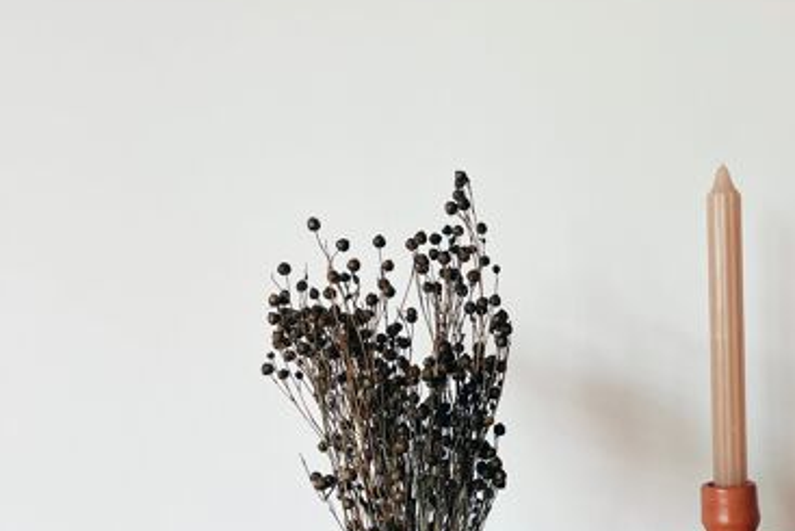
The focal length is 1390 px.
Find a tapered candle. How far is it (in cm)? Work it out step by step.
Position in the image: (726, 330)
Opposite edges: (722, 167), (731, 484)
Span in the image = √((731 - 722)² + (484 - 167)²) = 317 px
True span ≈ 17.8 cm
Distance from the camera = focal length · true span / span in the image = 1390 · 17.8 / 317 = 78.1 cm
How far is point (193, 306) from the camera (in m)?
0.886
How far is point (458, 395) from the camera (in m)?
0.694
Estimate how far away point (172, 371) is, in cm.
88.8
